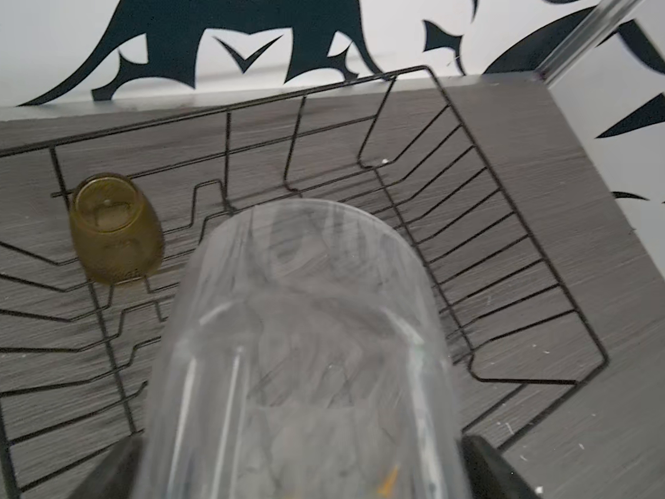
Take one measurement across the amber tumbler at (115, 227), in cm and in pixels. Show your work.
Physical size ≈ 8.8 cm
Edge pixels: (103, 173), (127, 281)
Apparent size = √((127 − 103)² + (281 − 173)²) = 111 px
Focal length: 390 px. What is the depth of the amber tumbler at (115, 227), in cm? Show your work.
Distance from the camera = focal length × physical size ÷ apparent size = 390 × 8.8 ÷ 111 = 30.9 cm
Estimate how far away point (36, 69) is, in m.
0.417
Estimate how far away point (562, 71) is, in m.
0.737
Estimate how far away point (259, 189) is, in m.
0.463
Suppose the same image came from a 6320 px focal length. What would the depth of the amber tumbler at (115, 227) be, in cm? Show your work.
Distance from the camera = focal length × physical size ÷ apparent size = 6320 × 8.8 ÷ 111 = 501.0 cm
